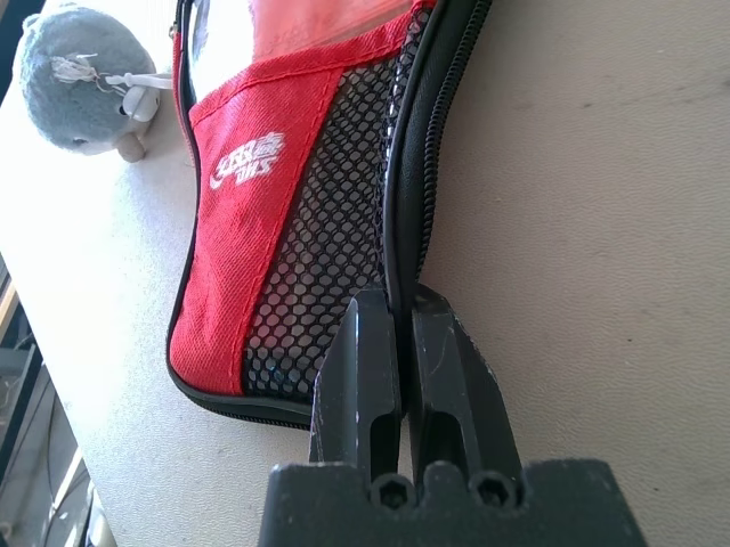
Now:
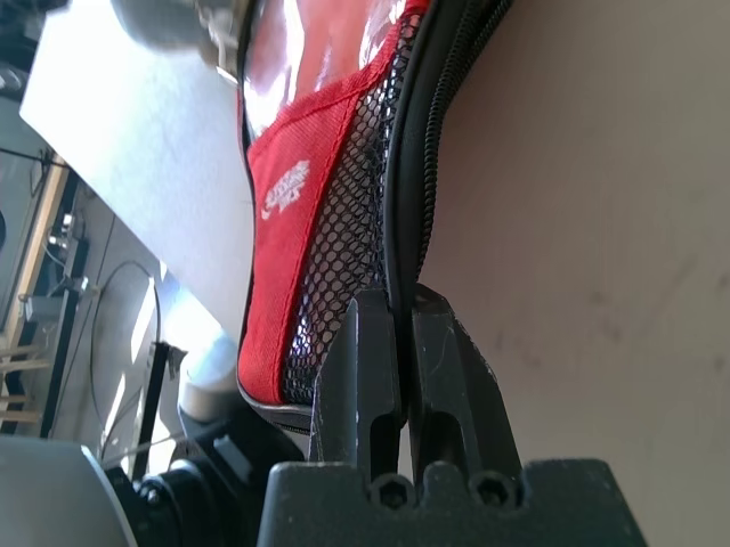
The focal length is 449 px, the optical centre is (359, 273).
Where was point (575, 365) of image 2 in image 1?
out of view
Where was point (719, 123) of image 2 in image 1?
[689, 320]
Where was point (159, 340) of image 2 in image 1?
hidden
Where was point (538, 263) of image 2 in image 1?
hidden
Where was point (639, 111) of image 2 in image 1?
[578, 280]
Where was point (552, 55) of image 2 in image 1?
[470, 184]
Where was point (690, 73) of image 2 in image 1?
[646, 236]
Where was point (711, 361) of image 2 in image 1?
out of view
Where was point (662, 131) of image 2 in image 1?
[609, 317]
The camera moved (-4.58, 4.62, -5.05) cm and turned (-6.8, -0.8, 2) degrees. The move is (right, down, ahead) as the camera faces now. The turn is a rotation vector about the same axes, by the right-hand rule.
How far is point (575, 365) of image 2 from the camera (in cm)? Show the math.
Same point in image 1: out of view, so can't triangulate
Depth by eye ≈ 16.2 cm
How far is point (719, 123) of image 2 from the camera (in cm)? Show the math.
Same point in image 1: (689, 320)
Lens distortion: small
With the camera's turn undone = (689, 320) rotated by (6.8, 0.8, -2) degrees = (698, 255)
Shift in y = 255 - 123 = 132 px
Pixels from centre = 255 - 273 = -18 px
Depth = (focal length × move down - pixels from centre × move ahead) / shift = (449 × 4.62 - (-18) × (-5.05)) / 132 = (2074.38 - 90.9) / 132 = 1983.48 / 132 = 15.0 cm
